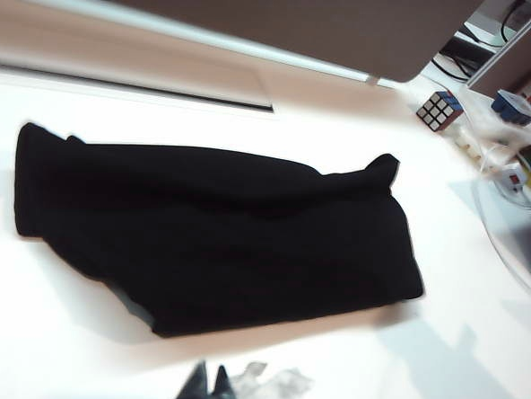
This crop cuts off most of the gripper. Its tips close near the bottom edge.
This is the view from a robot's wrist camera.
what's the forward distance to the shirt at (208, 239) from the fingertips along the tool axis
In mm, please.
242

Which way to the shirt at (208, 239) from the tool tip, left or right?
left

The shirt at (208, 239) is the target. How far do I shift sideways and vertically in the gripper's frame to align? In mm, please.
31 to the left, 114 down

